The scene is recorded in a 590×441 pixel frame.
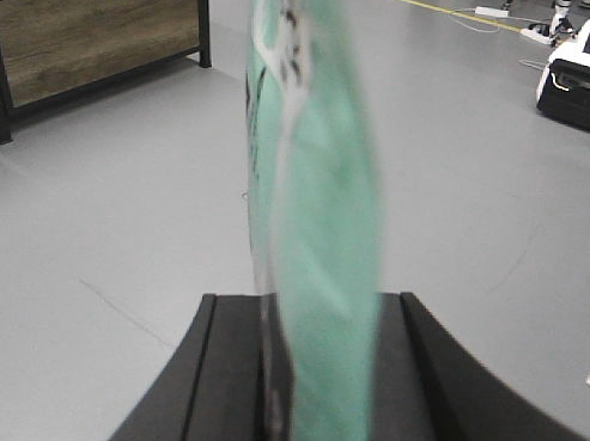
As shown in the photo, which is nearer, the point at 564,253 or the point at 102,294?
the point at 102,294

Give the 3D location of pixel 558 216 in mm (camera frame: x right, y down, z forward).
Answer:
(907, -13, 2032)

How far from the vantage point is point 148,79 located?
2.699 metres

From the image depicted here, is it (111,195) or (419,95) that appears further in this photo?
(419,95)

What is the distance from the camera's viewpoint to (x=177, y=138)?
229.4cm

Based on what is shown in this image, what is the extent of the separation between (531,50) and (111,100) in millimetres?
2377

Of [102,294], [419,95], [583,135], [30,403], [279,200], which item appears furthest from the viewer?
[419,95]

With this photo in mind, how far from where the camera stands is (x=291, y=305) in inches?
3.44

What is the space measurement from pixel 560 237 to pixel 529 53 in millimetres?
1814

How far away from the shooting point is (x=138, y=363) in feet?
4.701

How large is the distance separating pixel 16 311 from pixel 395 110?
5.700ft

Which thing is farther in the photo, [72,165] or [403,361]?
[72,165]

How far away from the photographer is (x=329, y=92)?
0.259 ft

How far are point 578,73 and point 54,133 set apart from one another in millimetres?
2178

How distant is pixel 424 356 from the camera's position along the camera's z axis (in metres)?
0.097

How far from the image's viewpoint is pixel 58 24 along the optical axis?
2133 mm

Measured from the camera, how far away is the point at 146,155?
2176 mm

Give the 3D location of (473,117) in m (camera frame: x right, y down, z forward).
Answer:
(0.801, -0.462, 2.615)

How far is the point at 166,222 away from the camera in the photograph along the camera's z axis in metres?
1.867

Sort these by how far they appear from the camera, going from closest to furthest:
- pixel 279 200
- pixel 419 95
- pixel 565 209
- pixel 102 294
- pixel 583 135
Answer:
1. pixel 279 200
2. pixel 102 294
3. pixel 565 209
4. pixel 583 135
5. pixel 419 95

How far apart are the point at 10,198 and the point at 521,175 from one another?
5.931 feet

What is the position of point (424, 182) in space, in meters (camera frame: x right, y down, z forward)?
(0.474, -0.140, 2.150)
